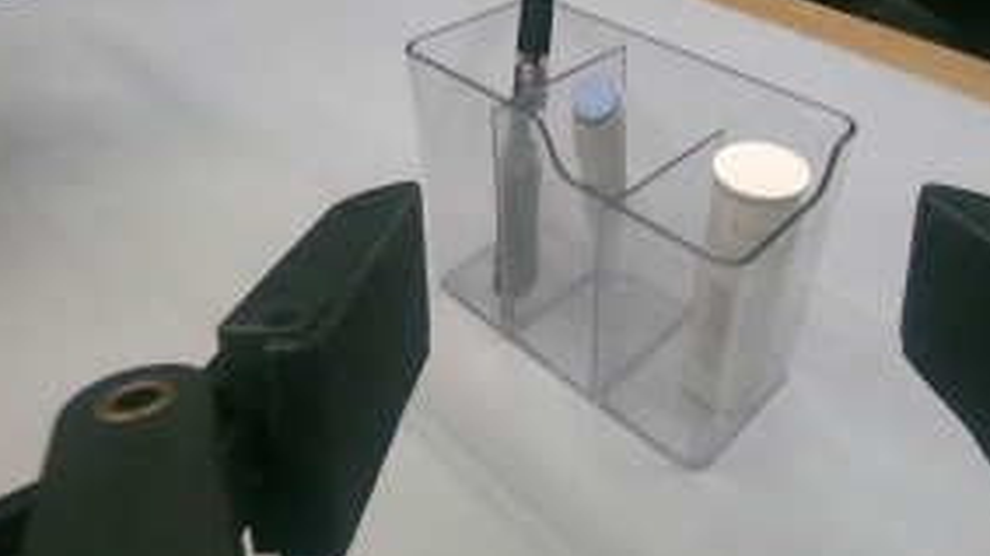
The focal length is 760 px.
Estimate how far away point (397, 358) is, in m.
0.083
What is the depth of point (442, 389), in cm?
25.8
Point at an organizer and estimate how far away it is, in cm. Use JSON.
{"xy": [659, 316], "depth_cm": 20.8}
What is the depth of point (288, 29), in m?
0.482
